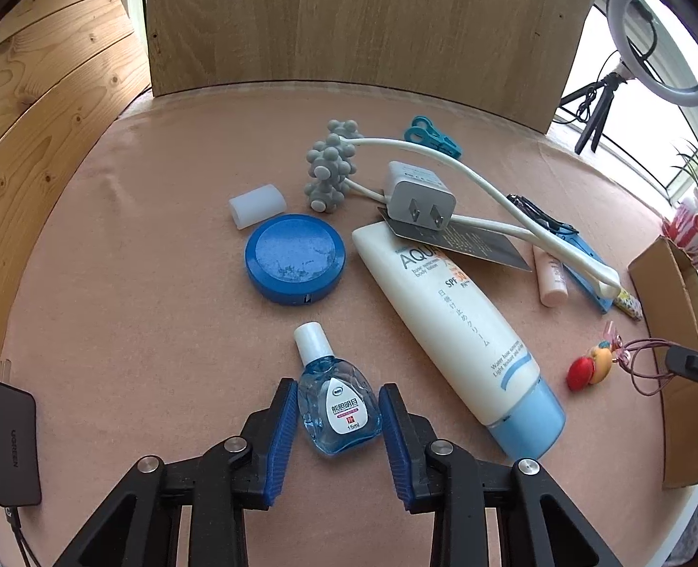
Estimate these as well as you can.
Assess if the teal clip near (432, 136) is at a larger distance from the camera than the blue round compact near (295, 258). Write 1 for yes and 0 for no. 1
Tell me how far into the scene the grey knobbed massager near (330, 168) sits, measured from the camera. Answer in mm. 143 millimeters
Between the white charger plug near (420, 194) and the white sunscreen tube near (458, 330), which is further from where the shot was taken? The white charger plug
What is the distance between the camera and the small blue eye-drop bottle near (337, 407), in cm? 10.7 centimeters
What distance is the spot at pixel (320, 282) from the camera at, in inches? 5.4 inches
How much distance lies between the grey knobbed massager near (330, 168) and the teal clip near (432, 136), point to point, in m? 0.128 meters
